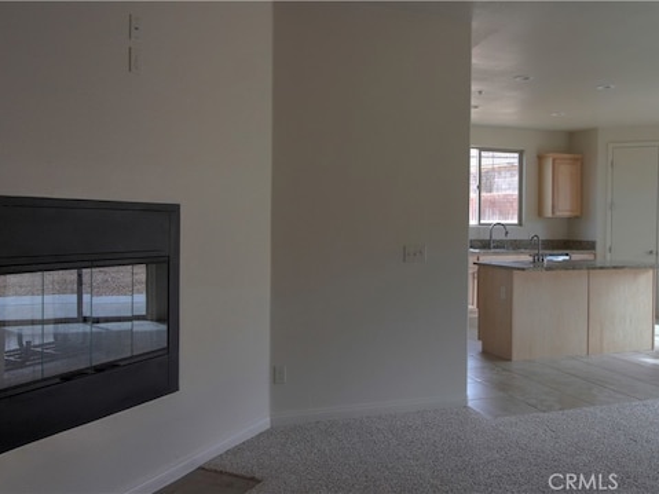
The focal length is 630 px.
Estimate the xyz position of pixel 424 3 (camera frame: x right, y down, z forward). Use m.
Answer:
(0.58, -1.48, 3.82)

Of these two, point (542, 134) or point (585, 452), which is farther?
point (542, 134)

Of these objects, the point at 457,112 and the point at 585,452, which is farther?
the point at 457,112

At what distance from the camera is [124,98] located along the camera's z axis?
2718 millimetres

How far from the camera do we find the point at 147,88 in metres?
2.85

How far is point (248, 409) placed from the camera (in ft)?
11.9

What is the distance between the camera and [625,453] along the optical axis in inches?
132

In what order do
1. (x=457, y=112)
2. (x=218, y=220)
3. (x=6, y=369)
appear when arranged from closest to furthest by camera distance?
(x=6, y=369) → (x=218, y=220) → (x=457, y=112)

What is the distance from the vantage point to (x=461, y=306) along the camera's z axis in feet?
13.8

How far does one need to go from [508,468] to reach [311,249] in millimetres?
1668

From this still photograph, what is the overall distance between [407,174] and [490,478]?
1.91 m

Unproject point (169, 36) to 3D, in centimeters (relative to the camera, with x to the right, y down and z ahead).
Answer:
(-74, -98, 299)

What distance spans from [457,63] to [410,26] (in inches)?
15.6

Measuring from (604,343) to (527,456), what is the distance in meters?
3.16

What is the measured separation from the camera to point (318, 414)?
12.9ft

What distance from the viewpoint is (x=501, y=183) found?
8.80m

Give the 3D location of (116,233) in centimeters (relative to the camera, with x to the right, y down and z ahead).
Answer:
(-89, -6, 269)

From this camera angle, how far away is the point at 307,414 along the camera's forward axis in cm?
391

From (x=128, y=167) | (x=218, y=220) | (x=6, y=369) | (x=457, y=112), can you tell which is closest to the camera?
(x=6, y=369)

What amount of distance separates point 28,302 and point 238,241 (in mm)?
1291

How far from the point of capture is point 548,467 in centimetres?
316

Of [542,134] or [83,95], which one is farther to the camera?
[542,134]

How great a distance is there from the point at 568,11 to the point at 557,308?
292 centimetres
